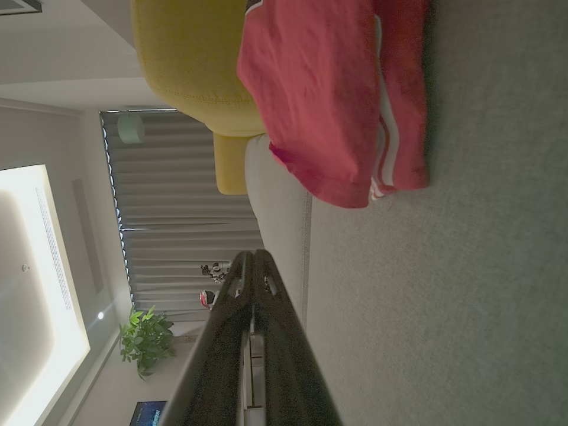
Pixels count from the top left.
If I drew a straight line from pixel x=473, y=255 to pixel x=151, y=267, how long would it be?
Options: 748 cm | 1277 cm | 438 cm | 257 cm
438 cm
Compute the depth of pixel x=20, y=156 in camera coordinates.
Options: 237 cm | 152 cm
237 cm
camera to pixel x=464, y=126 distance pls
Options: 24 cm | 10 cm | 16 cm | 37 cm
16 cm
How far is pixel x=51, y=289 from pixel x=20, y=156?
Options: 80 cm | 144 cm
144 cm
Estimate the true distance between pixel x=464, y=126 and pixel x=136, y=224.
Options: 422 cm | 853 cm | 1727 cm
422 cm
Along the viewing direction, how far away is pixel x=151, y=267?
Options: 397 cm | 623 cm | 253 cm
397 cm
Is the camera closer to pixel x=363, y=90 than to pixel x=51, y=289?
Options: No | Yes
Yes
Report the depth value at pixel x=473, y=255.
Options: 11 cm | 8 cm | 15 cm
15 cm
